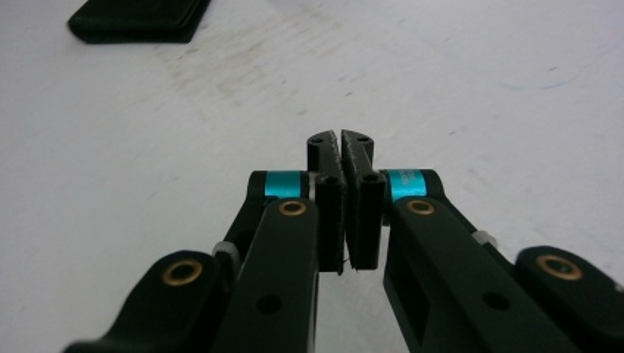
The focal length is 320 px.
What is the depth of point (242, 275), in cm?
5.5
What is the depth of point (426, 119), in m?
0.182
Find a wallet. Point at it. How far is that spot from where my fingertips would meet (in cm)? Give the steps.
Where the fingertips would meet: pixel (337, 194), depth ≈ 11.2 cm
Wallet: pixel (109, 21), depth ≈ 24.3 cm
Forward = object depth - fingertip depth = 24.3 - 11.2 = 13.1 cm
Right of the fingertips ≈ -16.4 cm
Down from the fingertips ≈ -12.5 cm
Distance = √(forward² + right² + down²) = √(13.1² + (-16.4)² + (-12.5)²) = 24.4 cm
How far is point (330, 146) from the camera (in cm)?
11.1
